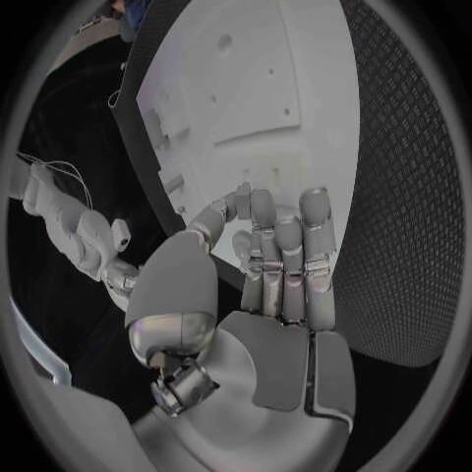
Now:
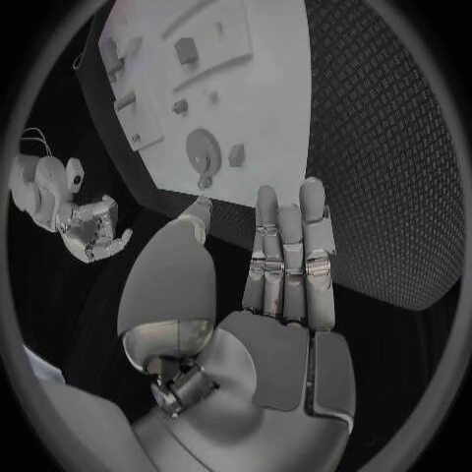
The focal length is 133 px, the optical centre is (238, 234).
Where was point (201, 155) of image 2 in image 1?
[246, 254]
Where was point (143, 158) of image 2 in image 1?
[183, 219]
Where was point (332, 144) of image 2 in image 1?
[352, 270]
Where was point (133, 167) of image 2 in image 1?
[170, 217]
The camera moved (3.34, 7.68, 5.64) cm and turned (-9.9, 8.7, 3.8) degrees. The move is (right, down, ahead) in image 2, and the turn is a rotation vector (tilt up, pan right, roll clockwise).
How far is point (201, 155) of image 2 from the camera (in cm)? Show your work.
Same point in image 1: (246, 254)
Lens distortion: too large to triangulate
Estimated depth ~ 17.1 cm
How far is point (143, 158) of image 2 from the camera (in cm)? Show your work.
Same point in image 1: (183, 219)
Lens distortion: too large to triangulate
Estimated depth ~ 27.5 cm
